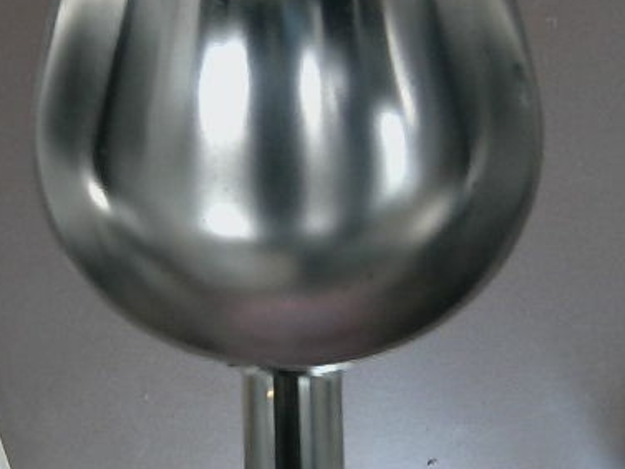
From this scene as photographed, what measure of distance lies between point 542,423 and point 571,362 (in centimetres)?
5.3

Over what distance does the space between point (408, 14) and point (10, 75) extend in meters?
0.264

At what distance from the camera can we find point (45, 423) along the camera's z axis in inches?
17.37

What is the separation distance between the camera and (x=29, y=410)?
0.433m

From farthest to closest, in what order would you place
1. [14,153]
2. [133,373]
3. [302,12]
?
[133,373], [14,153], [302,12]

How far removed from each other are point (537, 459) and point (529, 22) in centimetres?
30.1

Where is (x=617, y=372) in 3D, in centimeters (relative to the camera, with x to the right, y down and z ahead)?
(18.2, 8.3, 47.9)

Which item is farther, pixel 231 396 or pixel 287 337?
pixel 231 396

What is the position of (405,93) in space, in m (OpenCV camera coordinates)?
(0.012, -0.019, 0.106)

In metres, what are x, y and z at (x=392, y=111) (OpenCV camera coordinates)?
(0.011, -0.016, 0.106)

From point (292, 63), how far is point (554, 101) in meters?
0.295

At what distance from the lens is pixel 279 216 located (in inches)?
4.10

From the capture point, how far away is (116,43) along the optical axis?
0.347ft

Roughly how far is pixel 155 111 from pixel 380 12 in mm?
33

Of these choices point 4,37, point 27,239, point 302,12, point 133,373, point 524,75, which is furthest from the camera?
point 133,373

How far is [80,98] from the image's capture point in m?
0.111

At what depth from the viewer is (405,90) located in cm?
10.6

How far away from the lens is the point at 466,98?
0.113 metres

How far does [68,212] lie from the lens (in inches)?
4.58

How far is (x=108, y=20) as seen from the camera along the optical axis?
0.107 m

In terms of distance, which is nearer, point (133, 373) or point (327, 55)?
point (327, 55)

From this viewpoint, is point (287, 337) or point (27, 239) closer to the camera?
point (287, 337)

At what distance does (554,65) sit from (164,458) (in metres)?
0.316
